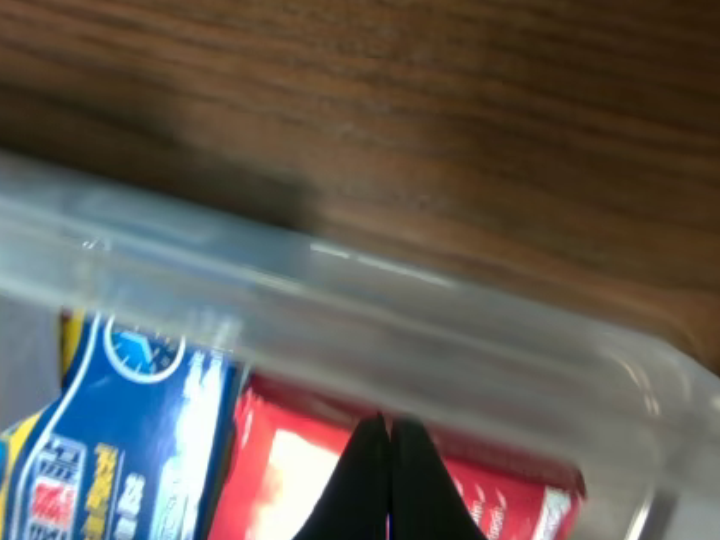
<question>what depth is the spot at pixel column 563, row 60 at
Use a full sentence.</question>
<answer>The distance from the camera to the spot at pixel column 563, row 60 is 142 mm.</answer>
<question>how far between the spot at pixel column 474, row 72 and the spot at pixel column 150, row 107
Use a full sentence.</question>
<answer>Taking depth into account, the spot at pixel column 474, row 72 and the spot at pixel column 150, row 107 are 92 mm apart.</answer>
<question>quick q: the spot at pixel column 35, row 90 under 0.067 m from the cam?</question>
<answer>No.</answer>
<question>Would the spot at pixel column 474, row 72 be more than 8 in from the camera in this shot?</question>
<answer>No.</answer>
